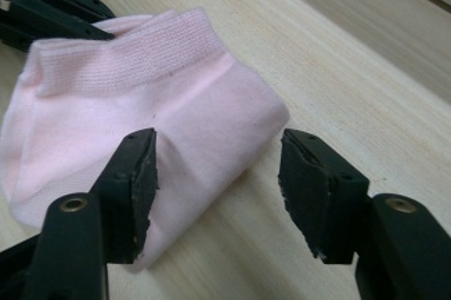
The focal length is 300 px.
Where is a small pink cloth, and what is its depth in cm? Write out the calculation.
Position in the image: (159, 78)
Edge pixels: (24, 222), (213, 32)
Size in the image = sqrt((213 - 24)^2 + (222 - 32)^2) = 268 px
Physical size ≈ 8.8 cm
Distance = focal length * physical size / size in the image = 300 * 8.8 / 268 = 9.9 cm
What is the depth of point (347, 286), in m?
0.11
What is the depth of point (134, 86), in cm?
11.0
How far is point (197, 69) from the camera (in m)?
0.10
